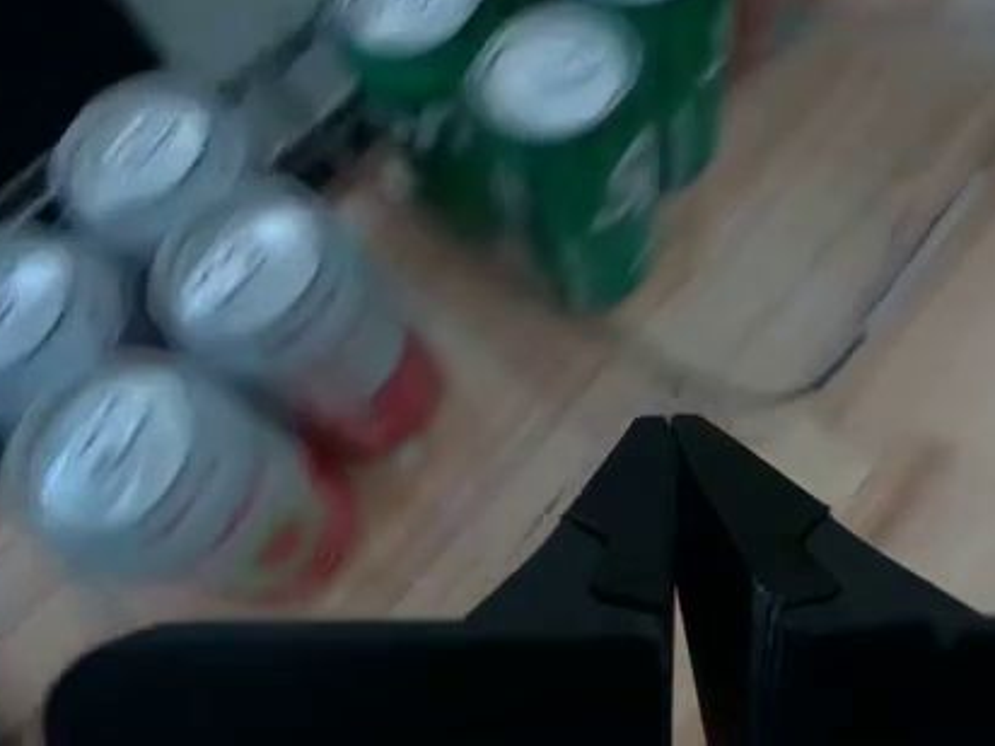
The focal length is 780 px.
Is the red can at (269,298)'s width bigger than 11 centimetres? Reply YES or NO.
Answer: NO
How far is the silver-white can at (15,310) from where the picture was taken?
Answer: 24.2 centimetres
